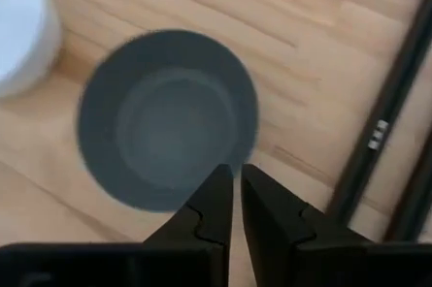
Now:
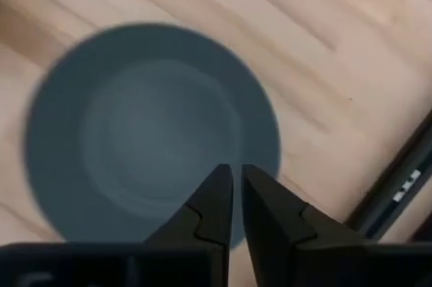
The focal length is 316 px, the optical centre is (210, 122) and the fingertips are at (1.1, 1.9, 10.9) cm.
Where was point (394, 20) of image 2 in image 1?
[337, 22]
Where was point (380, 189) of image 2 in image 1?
[358, 147]
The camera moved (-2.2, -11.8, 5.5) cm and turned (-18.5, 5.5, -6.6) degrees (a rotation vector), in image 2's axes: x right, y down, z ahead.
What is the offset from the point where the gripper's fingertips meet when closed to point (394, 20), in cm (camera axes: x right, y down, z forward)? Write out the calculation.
Same point in image 1: (337, 22)
Lens distortion: small
Without the rotation = (337, 22) rotated by (18.5, -5.5, 6.6) degrees = (339, -84)
Parallax in y = -84 − 20 = -104 px
Pixels from centre = -84 − 122 = -206 px
Depth = (focal length × move down − pixels from centre × move ahead) / parallax = (316 × (-11.8) − (-206) × 5.5) / (-104) = (-3728.8 − (-1133)) / (-104) = -2595.8 / (-104) = 25.0 cm
Right of the camera ≈ 14.8 cm
Down from the camera ≈ -8.2 cm
Offset = (right, down, depth) − fingertips = (14.8, -8.2, 25.0) − (1.1, 1.9, 10.9) = (13.7, -10.1, 14.1) cm
Between the fingers? no
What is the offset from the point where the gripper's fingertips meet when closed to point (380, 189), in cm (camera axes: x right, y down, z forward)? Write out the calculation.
Same point in image 1: (358, 147)
Lens distortion: small
Without the rotation = (358, 147) rotated by (18.5, -5.5, 6.6) degrees = (327, 60)
Parallax in y = 60 − 189 = -129 px
Pixels from centre = 60 − 122 = -62 px
Depth = (focal length × move down − pixels from centre × move ahead) / parallax = (316 × (-11.8) − (-62) × 5.5) / (-129) = (-3728.8 − (-341)) / (-129) = -3387.8 / (-129) = 26.3 cm
Right of the camera ≈ 14.3 cm
Down from the camera ≈ 5.6 cm
Offset = (right, down, depth) − fingertips = (14.3, 5.6, 26.3) − (1.1, 1.9, 10.9) = (13.2, 3.7, 15.4) cm
Between the fingers? no
